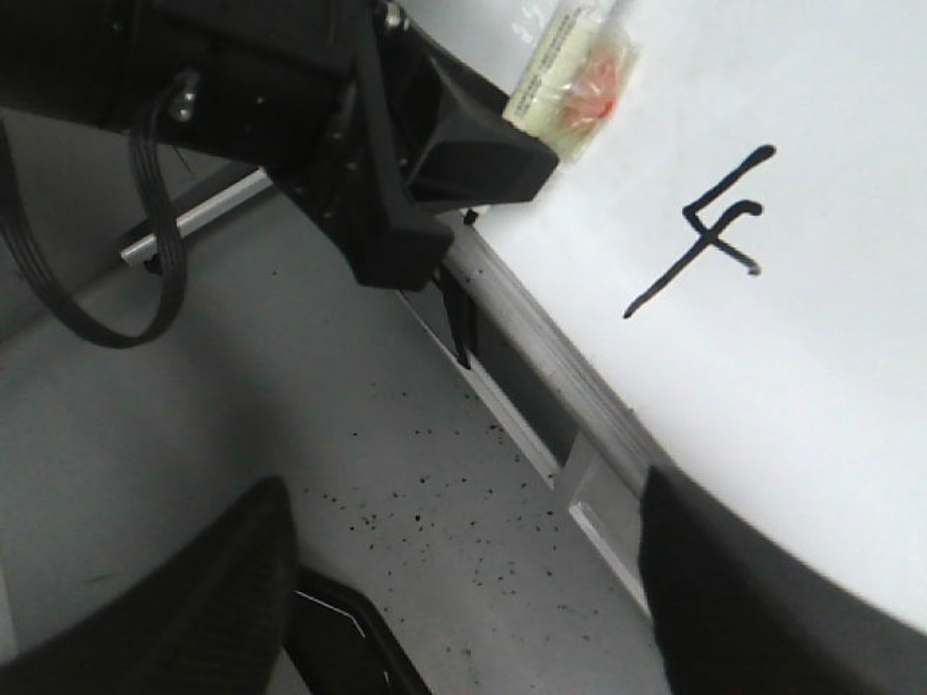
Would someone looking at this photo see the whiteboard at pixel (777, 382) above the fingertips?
Yes.

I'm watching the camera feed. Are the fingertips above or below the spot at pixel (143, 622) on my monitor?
Above.

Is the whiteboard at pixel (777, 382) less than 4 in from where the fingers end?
No.

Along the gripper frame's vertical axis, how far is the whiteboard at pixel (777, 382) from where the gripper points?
1.1 in down.

